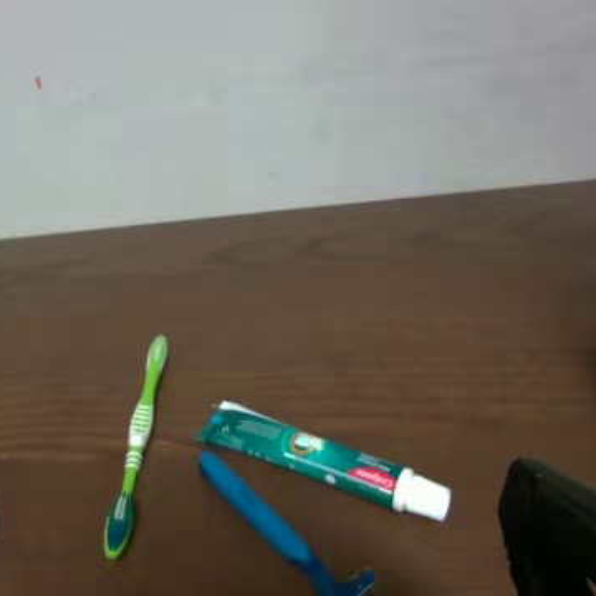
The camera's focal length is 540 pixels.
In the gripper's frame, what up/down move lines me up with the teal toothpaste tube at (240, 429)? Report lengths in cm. Down 13.6 cm.
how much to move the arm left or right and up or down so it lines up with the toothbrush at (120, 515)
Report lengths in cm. Left 5.7 cm and down 15.0 cm.
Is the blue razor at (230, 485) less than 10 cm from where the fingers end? No.
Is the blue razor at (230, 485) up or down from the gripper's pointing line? Down.
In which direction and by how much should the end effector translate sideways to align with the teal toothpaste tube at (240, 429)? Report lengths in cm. Right 0.5 cm.
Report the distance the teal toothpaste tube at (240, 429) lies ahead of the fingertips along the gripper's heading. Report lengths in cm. 17.9 cm.
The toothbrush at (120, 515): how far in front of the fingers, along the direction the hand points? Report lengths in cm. 12.8 cm.
